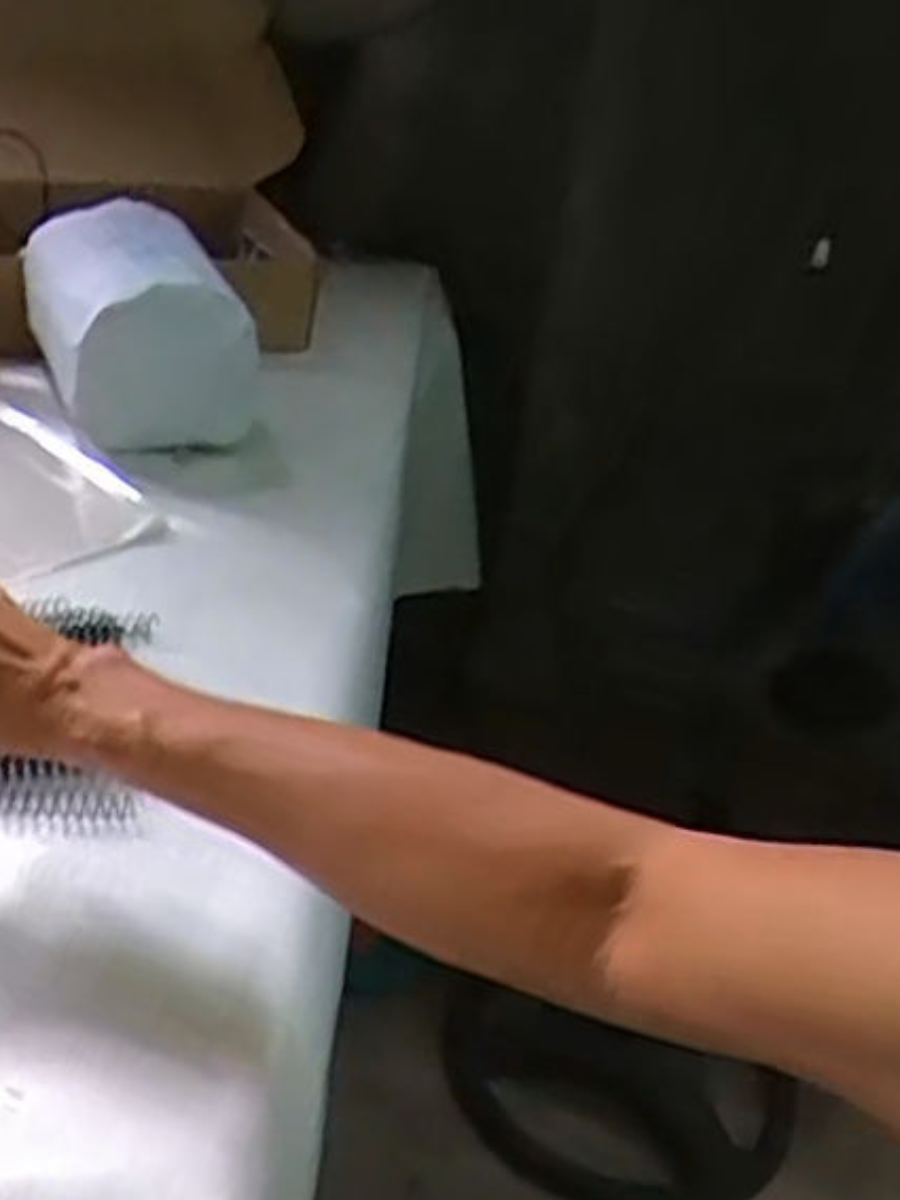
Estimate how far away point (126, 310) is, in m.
0.815
